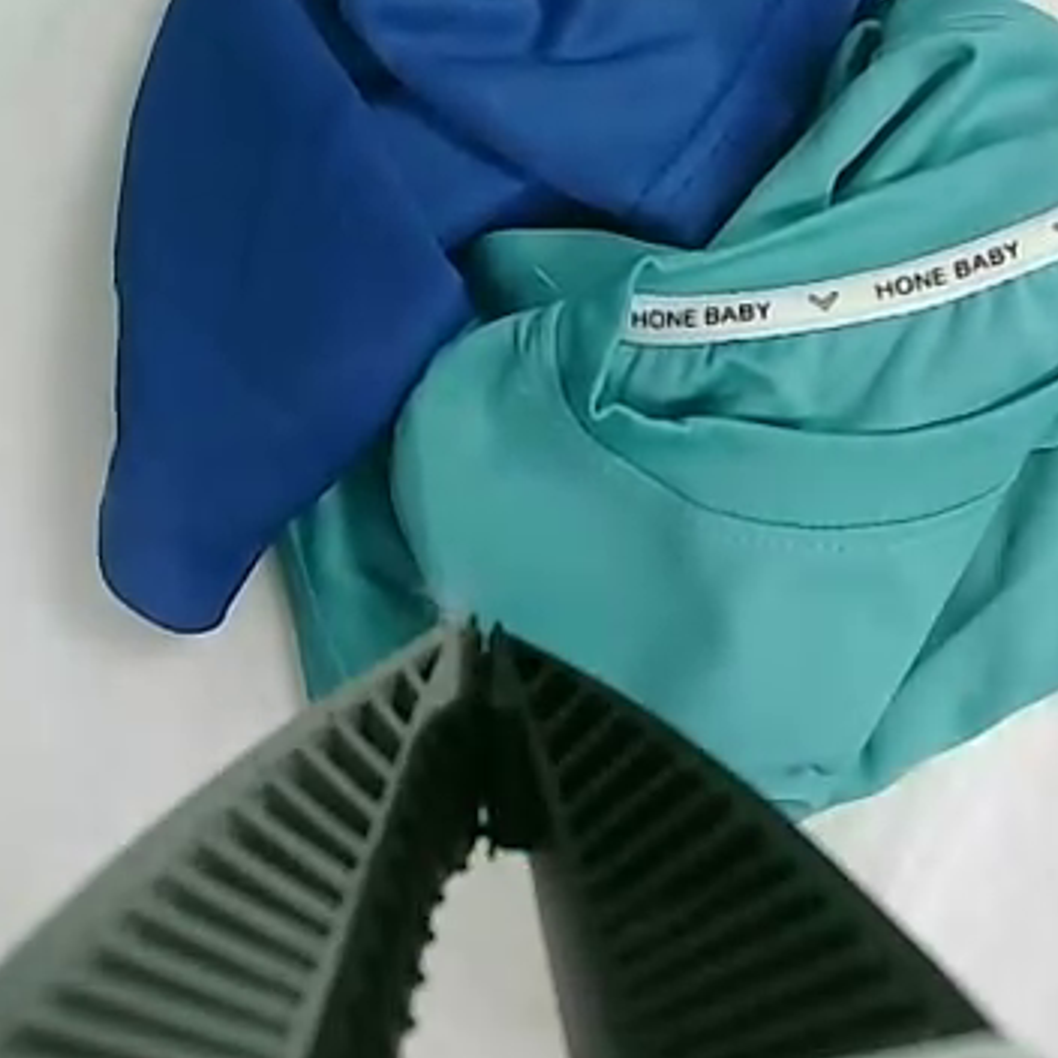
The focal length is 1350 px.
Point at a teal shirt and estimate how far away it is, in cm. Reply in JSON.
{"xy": [849, 473], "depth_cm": 26.2}
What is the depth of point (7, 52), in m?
0.38
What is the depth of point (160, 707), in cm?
34.2
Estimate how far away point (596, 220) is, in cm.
29.4
